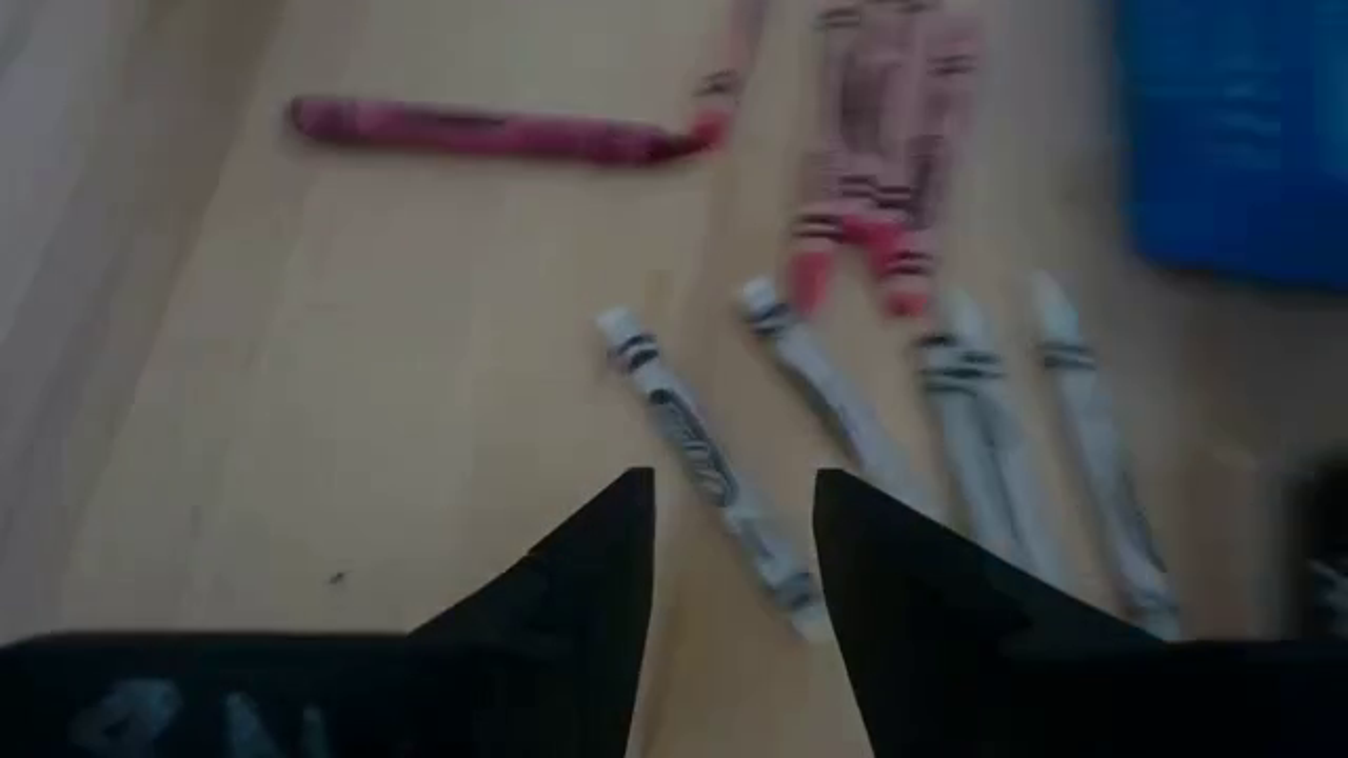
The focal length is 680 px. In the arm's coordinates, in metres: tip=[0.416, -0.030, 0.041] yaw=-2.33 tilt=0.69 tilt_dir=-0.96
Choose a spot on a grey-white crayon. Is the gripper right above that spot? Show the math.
Grey-white crayon: at (731, 493)
Going straight down, the gripper lands at: (698, 531)
Error right in the picture ≈ 0.007 m
Error up in the picture ≈ 0.008 m
Picture right, in the arm's axes = (cos(yaw), sin(yaw)) = (cos(-2.33), sin(-2.33)) = (-0.688, -0.725)
Picture up, in the arm's axes = (-sin(yaw), cos(yaw)) = (0.725, -0.688)
Move = error right · picture right + error up · picture up = 0.007 · (-0.688, -0.725) + 0.008 · (0.725, -0.688) = (0.001, -0.011) m
Goal = tip + move = (0.416, -0.030) + (0.001, -0.011) = (0.417, -0.041) m
Distance to move = √(0.001² + (-0.011)²) = 0.011 m
Lined up (within 0.02 m)? 0.011 < 0.02, so yes
